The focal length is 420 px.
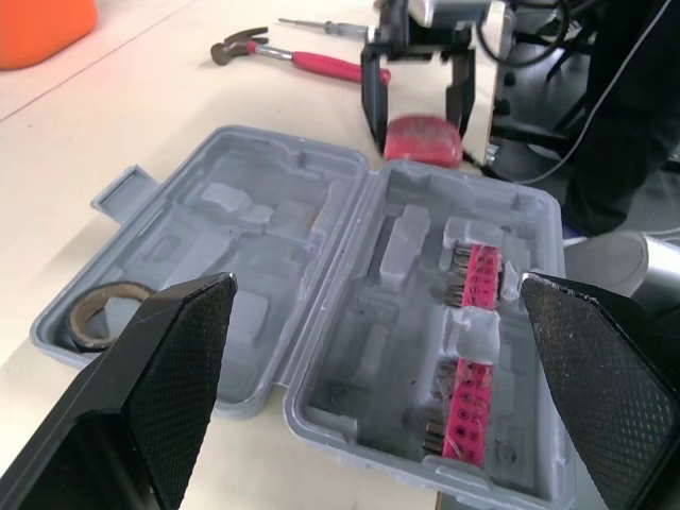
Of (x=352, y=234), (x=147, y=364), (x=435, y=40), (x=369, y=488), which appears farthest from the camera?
(x=435, y=40)

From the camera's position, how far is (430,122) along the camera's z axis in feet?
1.052

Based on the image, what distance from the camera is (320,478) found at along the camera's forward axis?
0.564 ft

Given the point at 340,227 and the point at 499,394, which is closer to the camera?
the point at 499,394

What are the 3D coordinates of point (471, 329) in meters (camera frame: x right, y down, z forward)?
(0.066, 0.039, 0.208)

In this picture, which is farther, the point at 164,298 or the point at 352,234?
the point at 352,234

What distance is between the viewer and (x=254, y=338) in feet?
0.691

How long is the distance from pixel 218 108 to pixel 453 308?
0.270 metres

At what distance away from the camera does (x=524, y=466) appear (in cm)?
17.7

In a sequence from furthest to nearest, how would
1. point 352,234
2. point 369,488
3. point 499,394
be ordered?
point 352,234
point 499,394
point 369,488

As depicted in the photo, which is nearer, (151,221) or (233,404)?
(233,404)

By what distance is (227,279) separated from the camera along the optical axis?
3.80 inches

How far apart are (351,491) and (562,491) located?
8.3 centimetres

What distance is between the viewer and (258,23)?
504 millimetres

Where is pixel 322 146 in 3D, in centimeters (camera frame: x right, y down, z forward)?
(-1.2, -7.6, 29.9)

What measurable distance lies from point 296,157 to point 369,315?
0.138 metres

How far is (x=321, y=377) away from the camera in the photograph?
195 millimetres

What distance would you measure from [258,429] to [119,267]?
0.406 feet

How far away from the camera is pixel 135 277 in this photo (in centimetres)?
23.3

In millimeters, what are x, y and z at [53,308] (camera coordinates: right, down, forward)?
(-141, 28, 203)

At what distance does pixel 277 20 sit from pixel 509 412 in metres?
0.506

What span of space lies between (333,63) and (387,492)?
1.225 ft

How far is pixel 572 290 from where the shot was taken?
81 millimetres
